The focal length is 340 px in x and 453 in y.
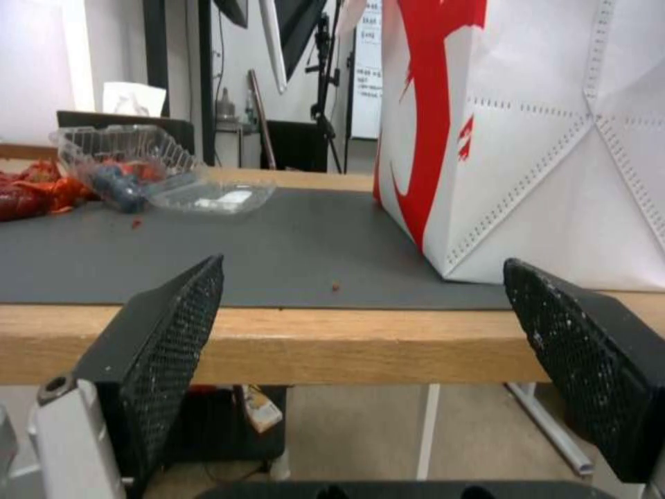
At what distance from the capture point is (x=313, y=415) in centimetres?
132.9

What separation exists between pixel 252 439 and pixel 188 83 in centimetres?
93.1

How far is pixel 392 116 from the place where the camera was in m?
0.344

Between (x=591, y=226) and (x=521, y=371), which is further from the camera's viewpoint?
(x=591, y=226)

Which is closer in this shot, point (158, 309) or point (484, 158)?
point (158, 309)

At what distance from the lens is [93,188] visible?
0.359m

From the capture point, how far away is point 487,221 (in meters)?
0.238

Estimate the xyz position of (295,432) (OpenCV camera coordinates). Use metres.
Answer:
(-0.141, 0.515, 1.247)

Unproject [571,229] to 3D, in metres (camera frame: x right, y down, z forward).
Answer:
(0.176, -0.010, 0.245)

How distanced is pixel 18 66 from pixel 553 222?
0.959 m

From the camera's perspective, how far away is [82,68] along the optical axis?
0.720 meters

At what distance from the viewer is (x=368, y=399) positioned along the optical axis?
1430 mm

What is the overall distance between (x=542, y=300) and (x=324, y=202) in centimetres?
40.6

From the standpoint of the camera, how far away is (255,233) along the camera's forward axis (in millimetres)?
336

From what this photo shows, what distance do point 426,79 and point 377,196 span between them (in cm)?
22.8

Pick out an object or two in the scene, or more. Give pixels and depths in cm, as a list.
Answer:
- mat [277,256]: 27.8 cm
- bag [540,139]: 23.3 cm

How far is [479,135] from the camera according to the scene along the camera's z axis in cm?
22.7

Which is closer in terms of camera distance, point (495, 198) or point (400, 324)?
point (400, 324)
